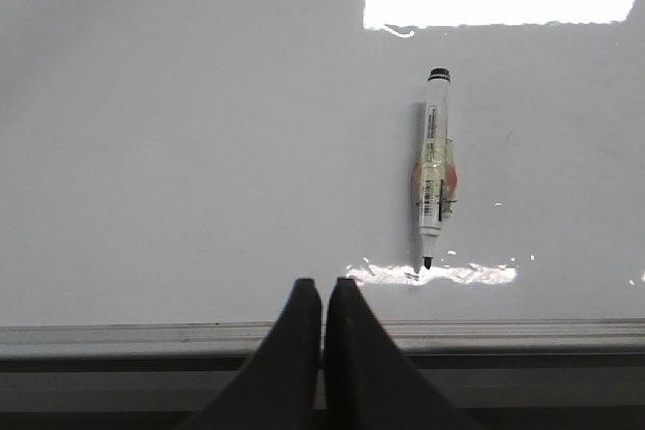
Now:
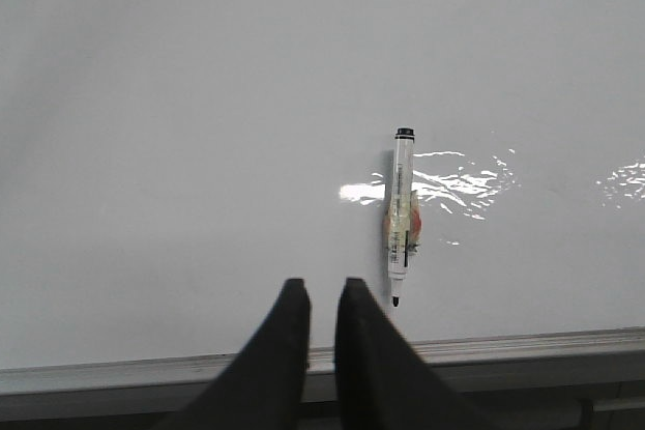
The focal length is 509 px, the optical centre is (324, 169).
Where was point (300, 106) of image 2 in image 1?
[323, 50]
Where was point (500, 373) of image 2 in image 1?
[553, 370]
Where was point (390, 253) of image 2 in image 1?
[422, 205]
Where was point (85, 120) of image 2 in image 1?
[87, 53]
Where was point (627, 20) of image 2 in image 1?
out of view
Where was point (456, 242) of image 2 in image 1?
[498, 203]
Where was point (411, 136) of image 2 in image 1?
[447, 76]
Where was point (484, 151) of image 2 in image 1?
[528, 106]
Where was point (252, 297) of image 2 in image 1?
[255, 255]
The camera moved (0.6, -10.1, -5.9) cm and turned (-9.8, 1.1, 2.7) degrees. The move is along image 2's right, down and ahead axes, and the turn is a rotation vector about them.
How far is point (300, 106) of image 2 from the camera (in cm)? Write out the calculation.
Match in image 1: (323, 50)
Lens distortion: small
Without the rotation = (323, 50) rotated by (9.8, -1.1, -2.7) degrees = (305, -46)
Disparity in y = -46 − 106 = -152 px
Pixels from centre = -46 − 169 = -215 px
Depth = (focal length × move down − pixels from centre × move ahead) / disparity = (509 × (-10.1) − (-215) × (-5.9)) / (-152) = (-5140.9 − 1268.5) / (-152) = -6409.4 / (-152) = 42.2 cm
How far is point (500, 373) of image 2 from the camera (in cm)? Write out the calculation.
Match in image 1: (553, 370)
Lens distortion: small
Without the rotation = (553, 370) rotated by (9.8, -1.1, -2.7) degrees = (537, 264)
Disparity in y = 264 − 373 = -109 px
Pixels from centre = 264 − 169 = 95 px
Depth = (focal length × move down − pixels from centre × move ahead) / disparity = (509 × (-10.1) − 95 × (-5.9)) / (-109) = (-5140.9 − (-560.5)) / (-109) = -4580.4 / (-109) = 42.0 cm
